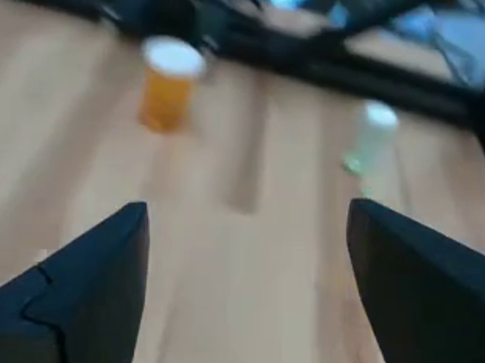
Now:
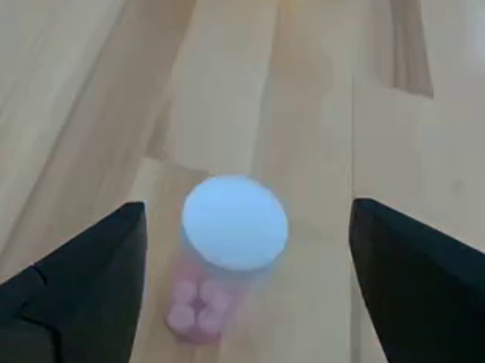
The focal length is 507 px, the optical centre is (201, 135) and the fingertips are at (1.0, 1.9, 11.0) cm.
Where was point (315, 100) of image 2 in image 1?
[170, 216]
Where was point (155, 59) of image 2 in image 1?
[62, 185]
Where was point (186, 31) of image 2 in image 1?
[88, 166]
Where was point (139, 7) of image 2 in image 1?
[59, 148]
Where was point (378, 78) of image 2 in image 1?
[220, 201]
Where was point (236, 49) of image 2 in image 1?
[122, 179]
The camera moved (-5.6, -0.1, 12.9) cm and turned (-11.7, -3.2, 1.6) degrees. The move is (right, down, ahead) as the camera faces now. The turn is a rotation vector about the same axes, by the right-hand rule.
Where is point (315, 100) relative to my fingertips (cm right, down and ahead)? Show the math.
In image 1: (170, 216)
Lens distortion: small
Corrected for the turn = (170, 216) rotated by (11.7, 3.2, -1.6) degrees = (199, 112)
Shift in x = 199 - 315 = -116 px
Pixels from centre = 199 - 201 = -2 px
Depth = (focal length * move right - pixels from centre * move ahead) / shift = (507 * (-5.6) - (-2) * 12.9) / (-116) = (-2839.2 - (-25.8)) / (-116) = -2813.4 / (-116) = 24.3 cm
Right of the camera = (x - centre x) * depth / focal length = (315 - 201) * 24.3 / 507 = 5.5 cm
Down from the camera = (y - centre y) * depth / focal length = (100 - 135) * 24.3 / 507 = -1.7 cm
Offset = (right, down, depth) - fingertips = (5.5, -1.7, 24.3) - (1.0, 1.9, 11.0) = (4.5, -3.6, 13.3) cm
Between the fingers? no
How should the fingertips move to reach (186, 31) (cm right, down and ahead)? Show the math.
In image 1: (88, 166)
Lens distortion: small
Corrected for the turn = (88, 166) rotated by (11.7, 3.2, -1.6) degrees = (116, 65)
Shift in x = 116 - 186 = -70 px
Pixels from centre = 116 - 201 = -85 px
Depth = (focal length * move right - pixels from centre * move ahead) / shift = (507 * (-5.6) - (-85) * 12.9) / (-70) = (-2839.2 - (-1096.5)) / (-70) = -1742.7 / (-70) = 24.9 cm
Right of the camera = (x - centre x) * depth / focal length = (186 - 201) * 24.9 / 507 = -0.7 cm
Down from the camera = (y - centre y) * depth / focal length = (31 - 135) * 24.9 / 507 = -5.1 cm
Offset = (right, down, depth) - fingertips = (-0.7, -5.1, 24.9) - (1.0, 1.9, 11.0) = (-1.7, -7.0, 13.9) cm
Between the fingers? no
